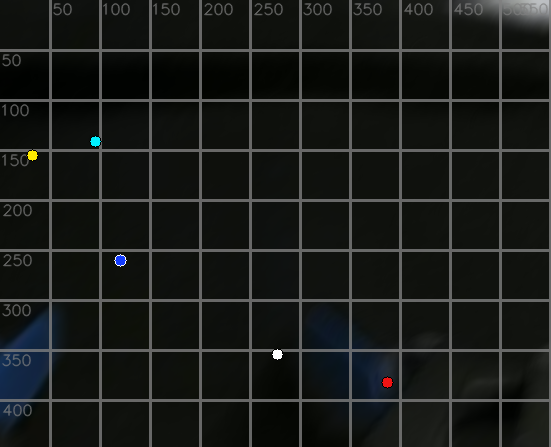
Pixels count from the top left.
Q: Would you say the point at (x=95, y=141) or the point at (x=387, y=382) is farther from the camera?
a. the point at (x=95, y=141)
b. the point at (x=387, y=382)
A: a. the point at (x=95, y=141)
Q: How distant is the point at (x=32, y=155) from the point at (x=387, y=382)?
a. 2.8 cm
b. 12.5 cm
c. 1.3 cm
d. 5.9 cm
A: b. 12.5 cm
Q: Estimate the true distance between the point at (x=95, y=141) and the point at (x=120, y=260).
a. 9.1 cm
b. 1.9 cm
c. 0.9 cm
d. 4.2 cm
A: d. 4.2 cm
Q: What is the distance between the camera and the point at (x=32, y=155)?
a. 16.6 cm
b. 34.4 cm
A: a. 16.6 cm
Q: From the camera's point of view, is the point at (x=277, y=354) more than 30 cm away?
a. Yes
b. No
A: b. No
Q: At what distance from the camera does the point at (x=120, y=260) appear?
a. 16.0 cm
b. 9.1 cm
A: a. 16.0 cm
